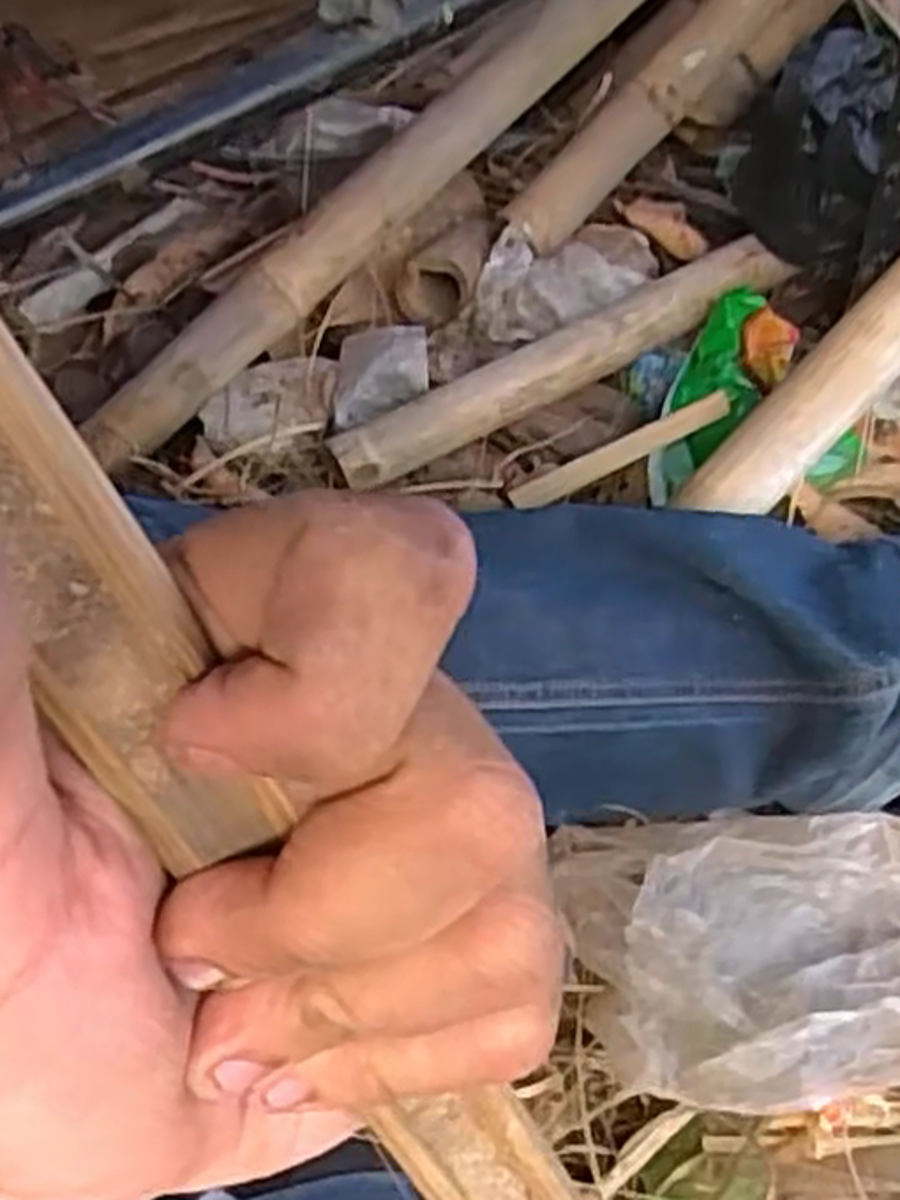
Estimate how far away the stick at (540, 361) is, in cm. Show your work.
Opposite edges: (339, 470), (777, 257)
Actual size ≈ 29.8 cm
Size in the image = √((777 - 339)² + (470 - 257)²) = 487 px
Focal length ≈ 1220 px
Distance = focal length × actual size / size in the image = 1220 × 29.8 / 487 = 74.7 cm
